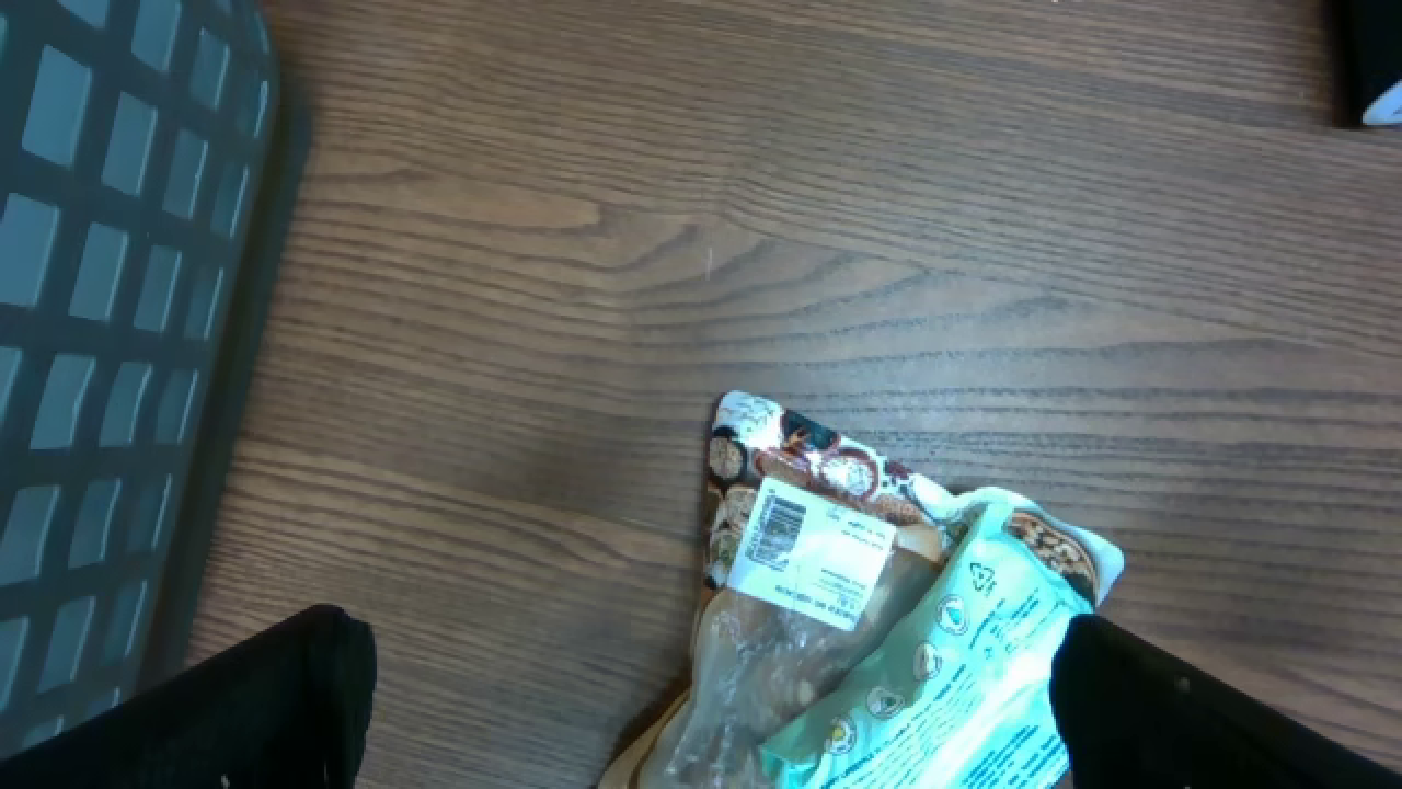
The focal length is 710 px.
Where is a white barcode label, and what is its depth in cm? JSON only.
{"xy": [816, 546], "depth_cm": 24.0}
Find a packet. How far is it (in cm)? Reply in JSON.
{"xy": [899, 590], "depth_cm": 24.1}
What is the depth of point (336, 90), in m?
0.293
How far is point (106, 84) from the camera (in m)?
0.176
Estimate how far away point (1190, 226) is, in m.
0.273
